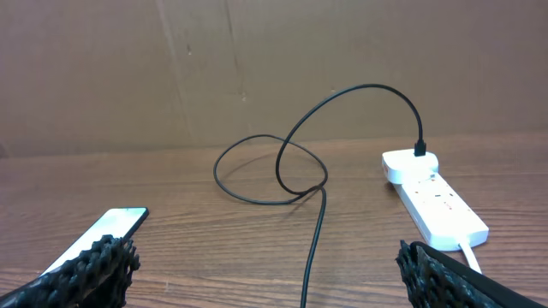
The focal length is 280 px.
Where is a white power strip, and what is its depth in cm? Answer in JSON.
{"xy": [454, 230], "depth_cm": 30.5}
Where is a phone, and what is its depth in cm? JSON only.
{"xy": [118, 222], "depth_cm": 42.2}
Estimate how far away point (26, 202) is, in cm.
54.0
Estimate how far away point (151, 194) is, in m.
0.505
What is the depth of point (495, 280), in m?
0.271
